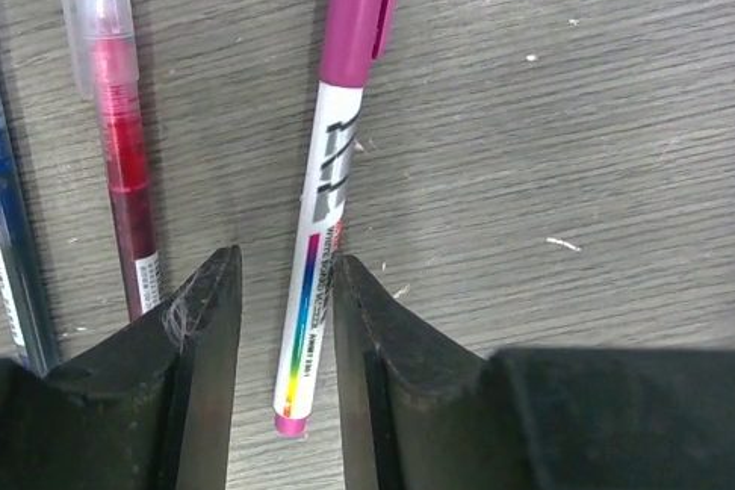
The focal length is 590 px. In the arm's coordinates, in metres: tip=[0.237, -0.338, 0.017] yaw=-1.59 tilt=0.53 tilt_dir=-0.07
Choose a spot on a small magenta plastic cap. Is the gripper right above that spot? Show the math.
Small magenta plastic cap: at (291, 427)
Where the gripper would land: (280, 249)
Offset right in the picture ≈ 0.003 m
Offset up in the picture ≈ -0.051 m
Picture right, in the arm's axes = (cos(yaw), sin(yaw)) = (cos(-1.59), sin(-1.59)) = (-0.019, -1.000)
Picture up, in the arm's axes = (-sin(yaw), cos(yaw)) = (1.000, -0.019)
Move = offset right × picture right + offset up × picture up = 0.003 × (-0.019, -1.000) + (-0.051) × (1.000, -0.019) = (-0.051, -0.002) m
Goal = tip + move = (0.237, -0.338) + (-0.051, -0.002) = (0.186, -0.340) m
Distance to move = √((-0.051)² + (-0.002)²) = 0.051 m
Lined up (within 0.02 m)? 0.051 ≥ 0.02, so no
